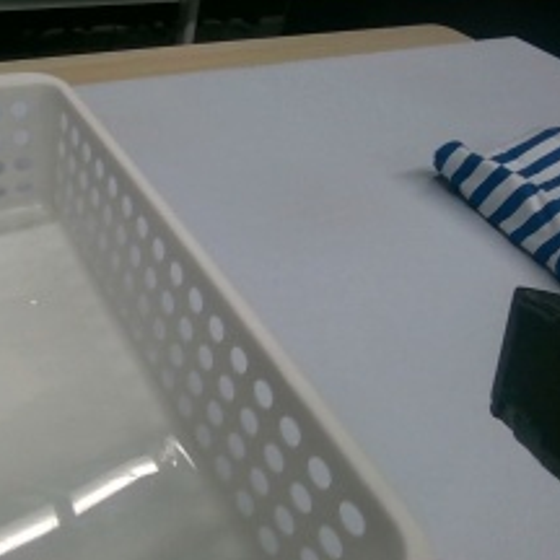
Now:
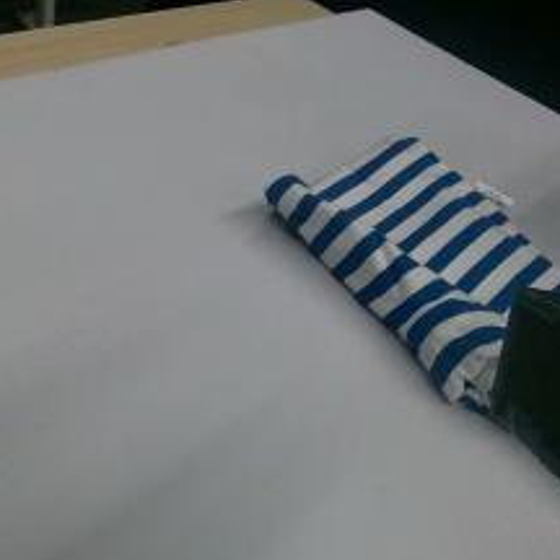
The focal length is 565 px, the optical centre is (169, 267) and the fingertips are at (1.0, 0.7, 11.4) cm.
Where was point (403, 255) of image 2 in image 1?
[556, 200]
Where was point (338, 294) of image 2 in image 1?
[493, 235]
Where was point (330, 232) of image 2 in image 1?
[490, 183]
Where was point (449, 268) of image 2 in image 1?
out of view
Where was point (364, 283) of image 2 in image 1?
[518, 225]
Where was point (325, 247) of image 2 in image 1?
[484, 198]
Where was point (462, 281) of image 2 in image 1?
out of view
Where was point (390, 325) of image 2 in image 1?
[539, 259]
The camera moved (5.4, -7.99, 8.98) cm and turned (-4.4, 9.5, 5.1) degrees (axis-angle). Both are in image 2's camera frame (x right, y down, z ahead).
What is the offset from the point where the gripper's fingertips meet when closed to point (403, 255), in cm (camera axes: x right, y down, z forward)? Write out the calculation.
In image 1: (556, 200)
Lens distortion: small
With the camera's turn undone = (556, 200) rotated by (4.4, -9.5, -5.1) degrees = (427, 136)
Disparity in y = 136 − 255 = -119 px
Pixels from centre = 136 − 267 = -131 px
Depth = (focal length × move down − pixels from centre × move ahead) / disparity = (565 × (-7.99) − (-131) × 8.98) / (-119) = (-4514.35 − (-1176.38)) / (-119) = -3337.97 / (-119) = 28.1 cm
Right of the camera = (x − centre x) × depth / focal length = (403 − 169) × 28.1 / 565 = 11.6 cm
Down from the camera = (y − centre y) × depth / focal length = (255 − 267) × 28.1 / 565 = -0.6 cm
From the fingertips = (right, down, depth) − fingertips = (11.6, -0.6, 28.1) − (1.0, 0.7, 11.4) = (10.6, -1.3, 16.7) cm
Between the fingers? no
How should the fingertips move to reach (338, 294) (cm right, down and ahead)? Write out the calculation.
In image 1: (493, 235)
Lens distortion: small
With the camera's turn undone = (493, 235) rotated by (4.4, -9.5, -5.1) degrees = (375, 172)
Disparity in y = 172 − 294 = -122 px
Pixels from centre = 172 − 267 = -95 px
Depth = (focal length × move down − pixels from centre × move ahead) / disparity = (565 × (-7.99) − (-95) × 8.98) / (-122) = (-4514.35 − (-853.1)) / (-122) = -3661.25 / (-122) = 30.0 cm
Right of the camera = (x − centre x) × depth / focal length = (338 − 169) × 30.0 / 565 = 9.0 cm
Down from the camera = (y − centre y) × depth / focal length = (294 − 267) × 30.0 / 565 = 1.4 cm
From the fingertips = (right, down, depth) − fingertips = (9.0, 1.4, 30.0) − (1.0, 0.7, 11.4) = (8.0, 0.7, 18.6) cm
Between the fingers? no
